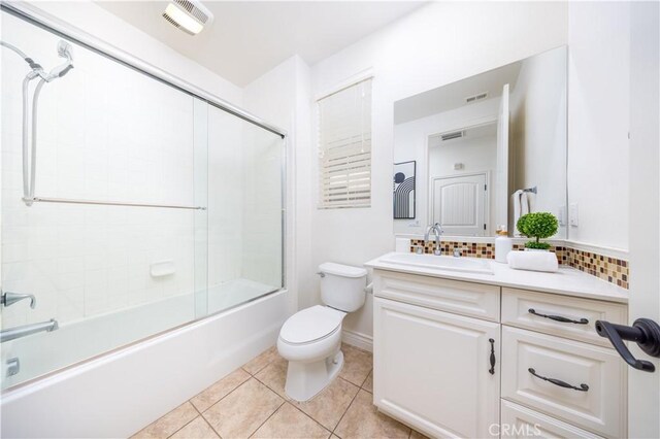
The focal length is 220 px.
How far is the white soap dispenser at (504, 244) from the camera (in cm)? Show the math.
Edge pixels: (504, 225), (500, 262)
Actual size ≈ 20.2 cm
Size in the image = √((504 − 500)² + (262 − 225)²) = 37 px
Depth = focal length × actual size / size in the image = 220 × 20.2 / 37 = 120.1 cm
